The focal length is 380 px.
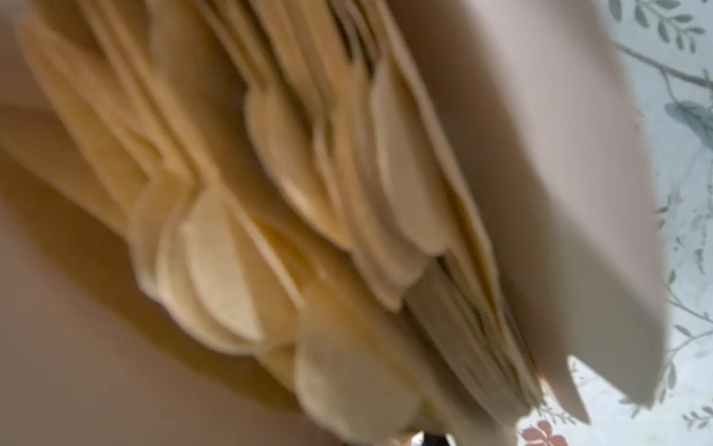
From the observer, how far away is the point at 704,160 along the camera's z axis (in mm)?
109

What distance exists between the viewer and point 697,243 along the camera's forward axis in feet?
0.367

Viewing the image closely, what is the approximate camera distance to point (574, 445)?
5.03 inches

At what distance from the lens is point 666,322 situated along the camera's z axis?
0.377 ft

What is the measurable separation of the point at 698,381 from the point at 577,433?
43mm

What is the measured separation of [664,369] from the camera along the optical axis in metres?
0.116

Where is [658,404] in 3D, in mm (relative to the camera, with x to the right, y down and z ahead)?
(103, 58, 119)

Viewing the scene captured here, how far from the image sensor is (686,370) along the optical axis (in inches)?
4.57

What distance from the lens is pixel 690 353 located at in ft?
0.378

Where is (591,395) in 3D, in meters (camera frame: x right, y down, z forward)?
(0.083, 0.056, 0.125)

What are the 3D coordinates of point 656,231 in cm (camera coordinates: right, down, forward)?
(9.4, 0.2, 10.9)

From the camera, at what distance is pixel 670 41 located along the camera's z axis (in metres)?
0.109

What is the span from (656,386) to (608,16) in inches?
4.54

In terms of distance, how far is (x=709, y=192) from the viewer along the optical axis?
4.32 inches
